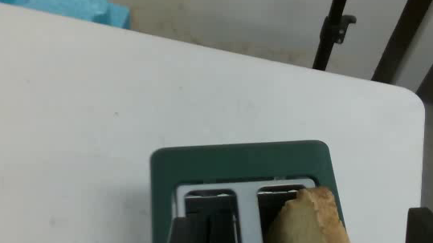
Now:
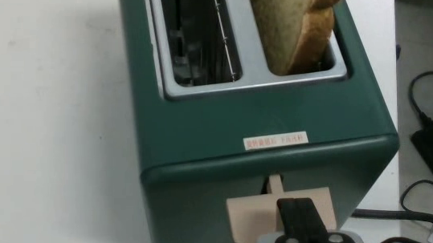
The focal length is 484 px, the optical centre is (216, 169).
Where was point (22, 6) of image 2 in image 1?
[67, 181]
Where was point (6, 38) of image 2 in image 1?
[49, 214]
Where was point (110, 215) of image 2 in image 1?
out of view
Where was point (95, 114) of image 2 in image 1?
out of view
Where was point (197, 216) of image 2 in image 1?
out of view
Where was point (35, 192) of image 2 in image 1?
out of view
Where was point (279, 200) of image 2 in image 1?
out of view
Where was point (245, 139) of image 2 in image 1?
out of view
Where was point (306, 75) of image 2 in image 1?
out of view
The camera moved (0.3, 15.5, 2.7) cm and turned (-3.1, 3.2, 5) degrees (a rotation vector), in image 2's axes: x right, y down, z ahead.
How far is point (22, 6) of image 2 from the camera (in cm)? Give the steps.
Match in image 1: (67, 181)
Lens distortion: small
With the camera's turn undone = (67, 181) rotated by (3.1, -3.2, -5) degrees = (37, 169)
Parallax in y = 169 − 6 = 163 px
Pixels from centre = 169 − 169 = 0 px
Depth = (focal length × move down − pixels from centre × move ahead) ÷ parallax = (484 × 15.5 − 0 × 2.7) ÷ 163 = (7502 − 0) ÷ 163 = 7502 ÷ 163 = 46.0 cm
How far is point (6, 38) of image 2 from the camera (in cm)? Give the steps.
Match in image 1: (49, 214)
Lens distortion: small
With the camera's turn undone = (49, 214) rotated by (3.1, -3.2, -5) degrees = (23, 204)
Parallax in y = 204 − 38 = 166 px
Pixels from centre = 204 − 169 = 35 px
Depth = (focal length × move down − pixels from centre × move ahead) ÷ parallax = (484 × 15.5 − 35 × 2.7) ÷ 166 = (7502 − 94.5) ÷ 166 = 7407.5 ÷ 166 = 44.6 cm
